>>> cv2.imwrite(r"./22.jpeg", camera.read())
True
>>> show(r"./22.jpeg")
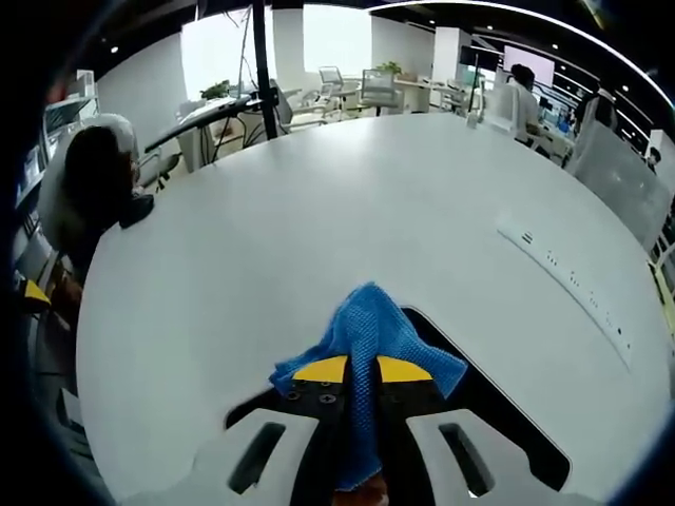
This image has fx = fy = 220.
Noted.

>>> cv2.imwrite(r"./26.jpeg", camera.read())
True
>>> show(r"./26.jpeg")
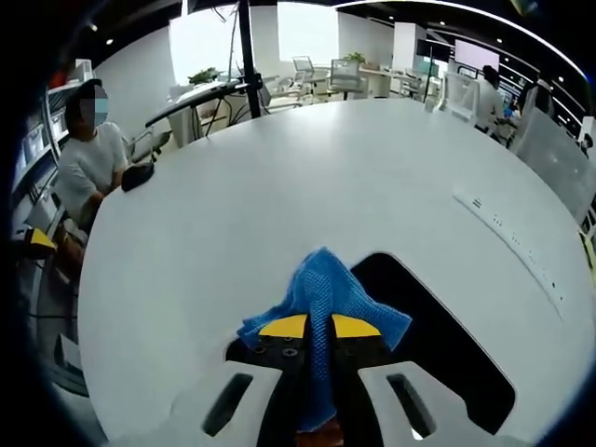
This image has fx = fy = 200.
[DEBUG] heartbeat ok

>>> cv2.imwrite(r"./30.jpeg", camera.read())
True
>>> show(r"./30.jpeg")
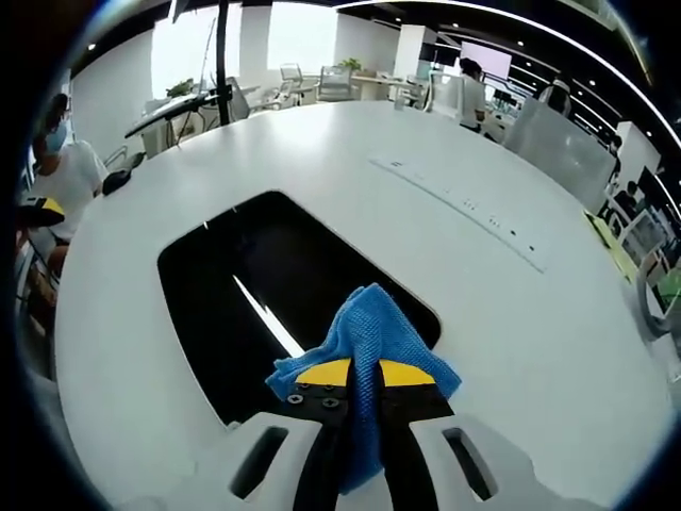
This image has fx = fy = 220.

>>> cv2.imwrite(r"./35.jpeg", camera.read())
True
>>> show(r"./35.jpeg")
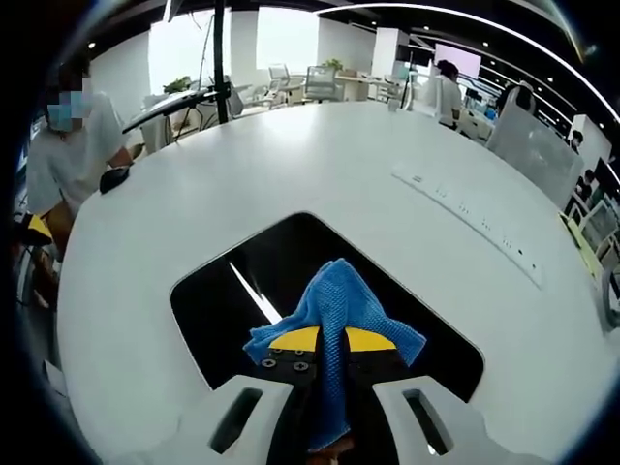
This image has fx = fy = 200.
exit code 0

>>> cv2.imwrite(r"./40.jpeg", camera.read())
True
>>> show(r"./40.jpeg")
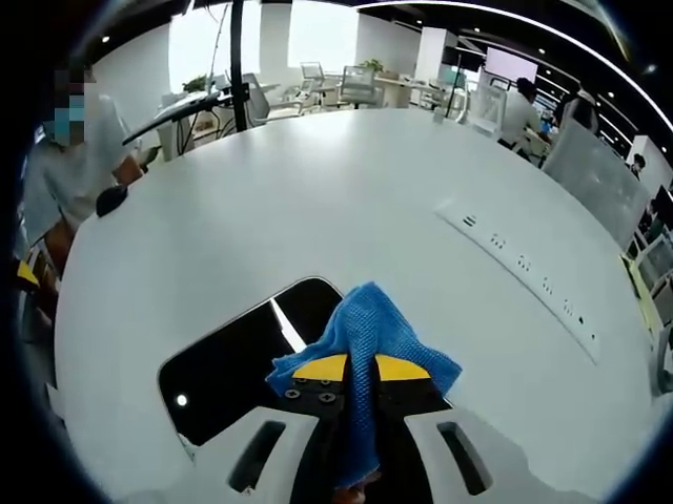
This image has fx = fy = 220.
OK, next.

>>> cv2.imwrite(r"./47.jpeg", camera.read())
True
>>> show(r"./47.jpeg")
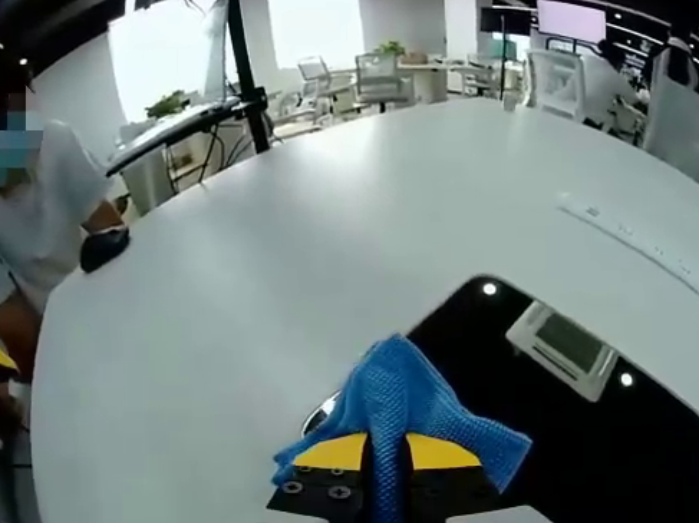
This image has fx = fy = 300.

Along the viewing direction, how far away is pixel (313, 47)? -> 390.4 centimeters.
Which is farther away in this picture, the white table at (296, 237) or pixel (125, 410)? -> The white table at (296, 237).
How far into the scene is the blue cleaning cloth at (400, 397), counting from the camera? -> 11.4 centimeters.
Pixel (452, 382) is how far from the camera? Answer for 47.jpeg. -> 14.3 centimeters.
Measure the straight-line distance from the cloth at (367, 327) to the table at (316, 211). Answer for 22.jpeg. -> 15.6 centimeters.
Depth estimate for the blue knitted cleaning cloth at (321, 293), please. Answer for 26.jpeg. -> 11.7 centimeters.
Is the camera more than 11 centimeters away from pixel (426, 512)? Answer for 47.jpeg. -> No.
